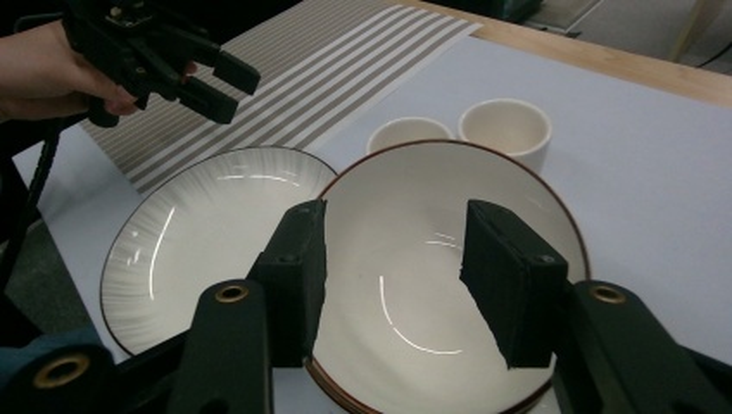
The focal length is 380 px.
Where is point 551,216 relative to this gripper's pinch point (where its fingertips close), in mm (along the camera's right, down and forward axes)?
(64, -3, 33)

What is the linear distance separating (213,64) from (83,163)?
223 mm

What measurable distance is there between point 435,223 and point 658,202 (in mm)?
203

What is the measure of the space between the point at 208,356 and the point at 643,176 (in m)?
0.35

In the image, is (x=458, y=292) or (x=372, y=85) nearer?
(x=458, y=292)

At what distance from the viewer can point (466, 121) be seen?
0.28 m

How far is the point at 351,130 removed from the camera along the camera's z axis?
391 mm

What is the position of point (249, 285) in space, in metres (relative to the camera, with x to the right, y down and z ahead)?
(-0.022, 0.015, 0.072)

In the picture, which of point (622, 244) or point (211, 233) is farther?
point (211, 233)

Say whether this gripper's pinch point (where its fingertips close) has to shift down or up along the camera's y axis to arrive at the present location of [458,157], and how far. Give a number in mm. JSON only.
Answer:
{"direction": "up", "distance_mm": 29}

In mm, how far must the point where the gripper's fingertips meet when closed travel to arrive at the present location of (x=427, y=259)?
99

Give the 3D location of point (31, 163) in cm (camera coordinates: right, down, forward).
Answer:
(-39.6, -5.2, 44.3)

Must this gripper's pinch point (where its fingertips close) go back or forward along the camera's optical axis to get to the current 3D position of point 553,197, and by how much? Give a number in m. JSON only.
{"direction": "forward", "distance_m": 0.030}

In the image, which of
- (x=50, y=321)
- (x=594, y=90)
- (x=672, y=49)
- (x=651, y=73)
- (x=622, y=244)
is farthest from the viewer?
(x=672, y=49)

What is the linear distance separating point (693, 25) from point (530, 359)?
187.4 centimetres

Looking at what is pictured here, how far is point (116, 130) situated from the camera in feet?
1.51

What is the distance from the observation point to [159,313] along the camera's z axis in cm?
27.1

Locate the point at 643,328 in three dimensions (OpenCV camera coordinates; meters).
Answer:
(0.043, 0.019, 0.058)

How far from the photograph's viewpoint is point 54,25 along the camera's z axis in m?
0.28

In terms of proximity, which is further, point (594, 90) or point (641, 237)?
point (594, 90)

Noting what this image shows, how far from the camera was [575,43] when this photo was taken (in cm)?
46.8

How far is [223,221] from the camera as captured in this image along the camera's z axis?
322mm

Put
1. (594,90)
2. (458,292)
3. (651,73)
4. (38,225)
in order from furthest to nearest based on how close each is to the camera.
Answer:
(38,225)
(651,73)
(594,90)
(458,292)

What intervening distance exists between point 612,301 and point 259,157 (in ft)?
0.97

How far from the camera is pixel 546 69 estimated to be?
0.41 metres

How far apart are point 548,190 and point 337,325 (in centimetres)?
10.7

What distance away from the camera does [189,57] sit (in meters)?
0.33
